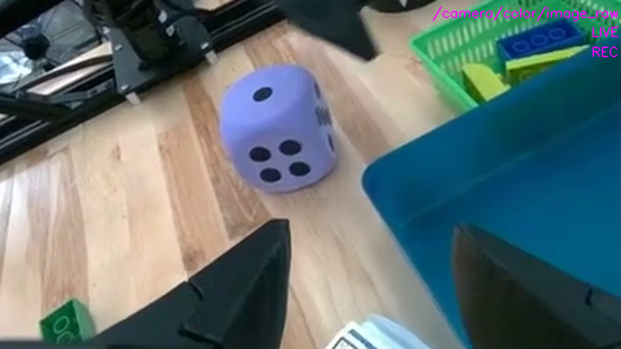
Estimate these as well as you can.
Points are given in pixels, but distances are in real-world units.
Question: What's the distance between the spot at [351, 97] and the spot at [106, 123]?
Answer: It's about 12.1 inches.

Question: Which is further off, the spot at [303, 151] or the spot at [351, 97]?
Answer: My answer is the spot at [351, 97].

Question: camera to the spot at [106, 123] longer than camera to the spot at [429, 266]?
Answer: yes

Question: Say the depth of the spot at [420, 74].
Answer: The camera is 18.8 inches from the spot at [420, 74].

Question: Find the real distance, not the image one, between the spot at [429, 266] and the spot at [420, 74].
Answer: Somewhere around 8.2 inches.

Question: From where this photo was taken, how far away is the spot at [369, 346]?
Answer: The camera is 12.1 inches from the spot at [369, 346].

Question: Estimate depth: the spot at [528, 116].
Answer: Maybe 13.9 inches.

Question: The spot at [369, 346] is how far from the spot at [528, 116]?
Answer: Approximately 7.7 inches.

